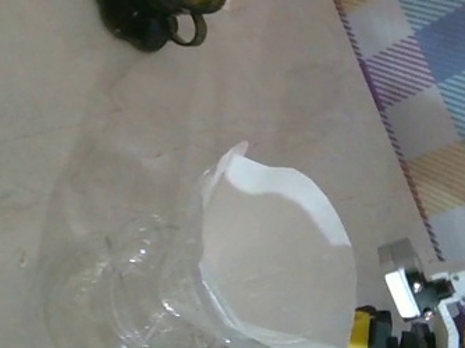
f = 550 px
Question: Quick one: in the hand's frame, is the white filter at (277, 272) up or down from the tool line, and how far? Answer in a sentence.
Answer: Move the gripper 0.114m down.

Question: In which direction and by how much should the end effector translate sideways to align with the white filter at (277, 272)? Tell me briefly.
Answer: Something like 0.043m to the right.

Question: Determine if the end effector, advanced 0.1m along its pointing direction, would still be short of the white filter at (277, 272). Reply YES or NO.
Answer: YES.

